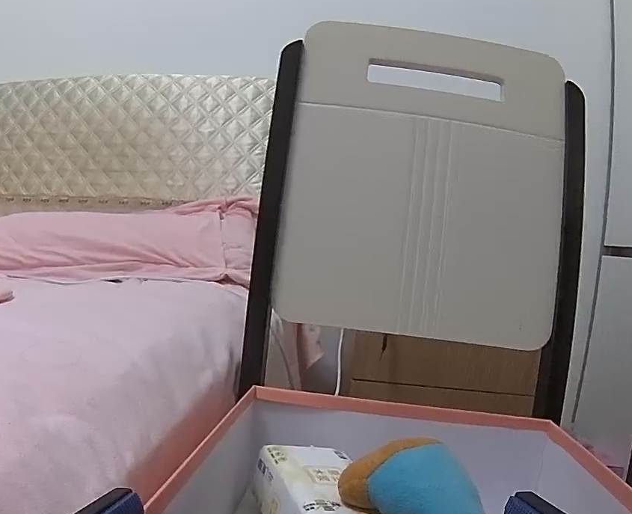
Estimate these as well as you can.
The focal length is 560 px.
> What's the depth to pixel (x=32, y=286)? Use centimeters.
roughly 73.4 cm
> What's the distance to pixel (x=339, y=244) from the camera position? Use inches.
roughly 22.2 in
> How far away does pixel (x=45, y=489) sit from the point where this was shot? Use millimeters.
roughly 209 mm
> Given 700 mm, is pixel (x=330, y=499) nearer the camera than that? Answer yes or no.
yes
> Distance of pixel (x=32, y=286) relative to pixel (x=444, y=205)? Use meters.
roughly 0.569 m
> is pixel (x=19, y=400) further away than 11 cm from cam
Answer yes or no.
yes
